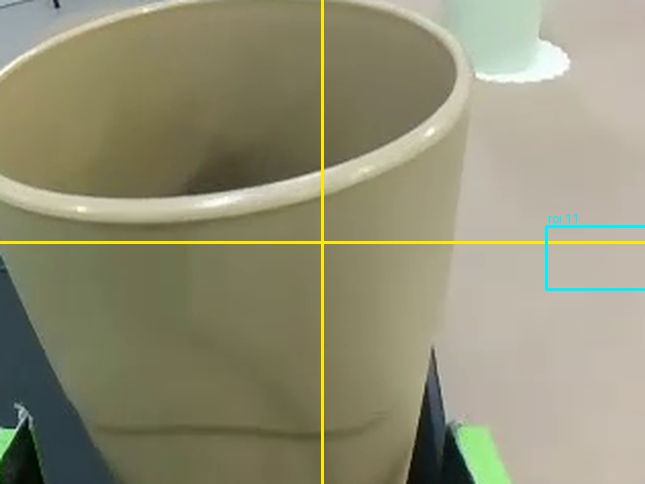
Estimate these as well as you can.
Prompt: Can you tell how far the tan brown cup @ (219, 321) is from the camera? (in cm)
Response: Roughly 9.6 cm

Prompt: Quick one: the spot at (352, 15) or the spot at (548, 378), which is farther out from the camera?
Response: The spot at (548, 378)

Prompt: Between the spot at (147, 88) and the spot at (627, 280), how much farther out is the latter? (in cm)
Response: Roughly 16.3 cm

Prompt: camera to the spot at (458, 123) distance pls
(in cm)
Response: Roughly 10.4 cm

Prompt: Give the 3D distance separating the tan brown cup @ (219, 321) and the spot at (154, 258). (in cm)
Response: Roughly 1.3 cm

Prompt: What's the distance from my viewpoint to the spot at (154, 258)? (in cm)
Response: Roughly 8.9 cm

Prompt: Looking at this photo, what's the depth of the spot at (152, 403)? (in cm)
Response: Roughly 10.9 cm

